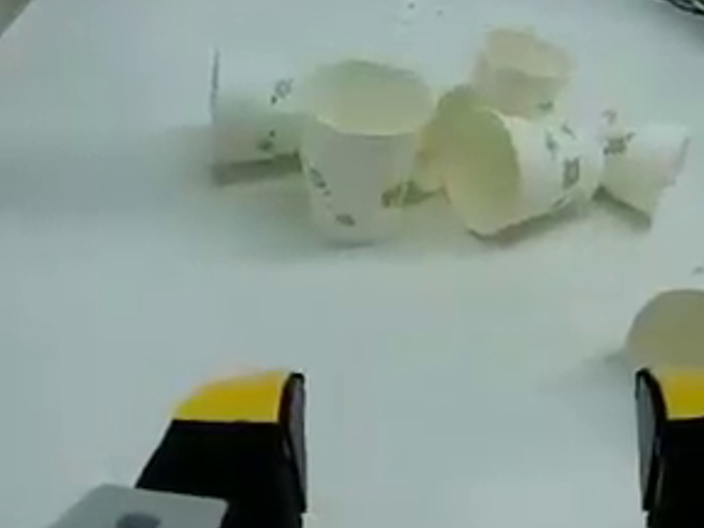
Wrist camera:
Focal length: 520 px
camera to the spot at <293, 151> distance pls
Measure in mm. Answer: 314mm or so.
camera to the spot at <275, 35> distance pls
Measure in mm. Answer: 469mm or so.
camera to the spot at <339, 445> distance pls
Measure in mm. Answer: 216mm or so.
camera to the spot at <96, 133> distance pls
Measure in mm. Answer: 342mm or so.
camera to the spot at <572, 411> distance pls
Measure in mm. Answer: 227mm or so.
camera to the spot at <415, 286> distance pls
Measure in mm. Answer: 277mm or so.
